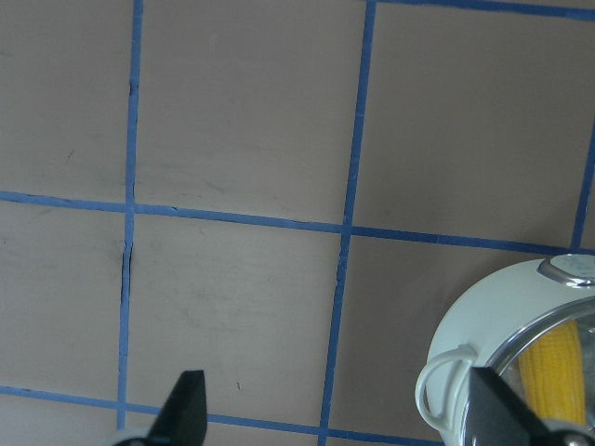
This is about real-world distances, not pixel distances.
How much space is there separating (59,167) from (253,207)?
220 millimetres

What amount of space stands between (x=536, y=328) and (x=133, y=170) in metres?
0.414

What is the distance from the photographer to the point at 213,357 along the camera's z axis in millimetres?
493

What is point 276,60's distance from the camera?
44.5 centimetres

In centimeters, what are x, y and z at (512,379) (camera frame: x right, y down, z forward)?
(20.7, 15.4, 42.0)

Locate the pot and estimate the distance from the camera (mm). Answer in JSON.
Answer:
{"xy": [483, 316], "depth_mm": 377}

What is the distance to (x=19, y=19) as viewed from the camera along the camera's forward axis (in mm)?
454

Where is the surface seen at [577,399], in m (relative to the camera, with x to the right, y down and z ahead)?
(0.246, 0.158, 0.380)

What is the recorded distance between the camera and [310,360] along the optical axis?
0.487 m

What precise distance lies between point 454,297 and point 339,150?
203 mm

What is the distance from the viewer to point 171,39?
44.8 centimetres

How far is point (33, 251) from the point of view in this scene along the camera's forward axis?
19.23 inches

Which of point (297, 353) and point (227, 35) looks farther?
point (297, 353)

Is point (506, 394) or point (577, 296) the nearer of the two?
point (506, 394)

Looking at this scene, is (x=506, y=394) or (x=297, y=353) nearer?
(x=506, y=394)

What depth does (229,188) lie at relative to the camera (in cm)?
46.6

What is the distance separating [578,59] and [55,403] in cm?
69.2

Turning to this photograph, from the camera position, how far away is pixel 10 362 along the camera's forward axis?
509 millimetres
